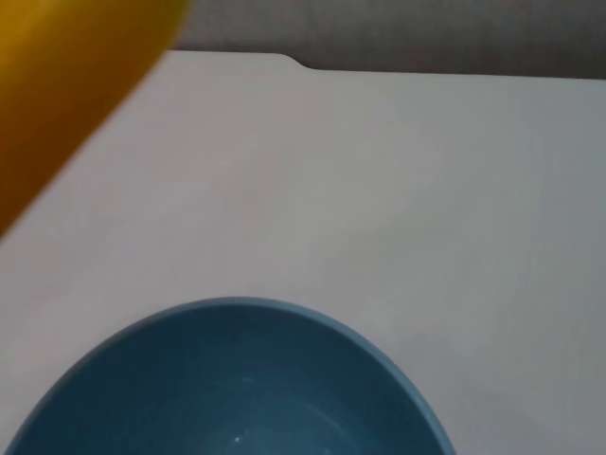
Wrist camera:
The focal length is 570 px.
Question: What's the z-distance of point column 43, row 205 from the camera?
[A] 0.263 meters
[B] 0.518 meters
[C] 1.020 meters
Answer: [B]

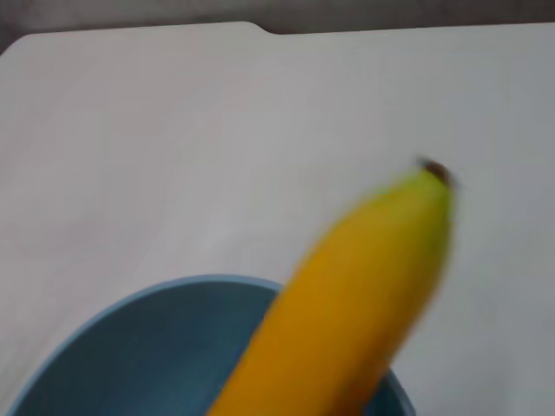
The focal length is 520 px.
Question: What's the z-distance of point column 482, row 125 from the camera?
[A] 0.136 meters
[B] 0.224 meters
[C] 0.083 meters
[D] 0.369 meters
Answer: [D]

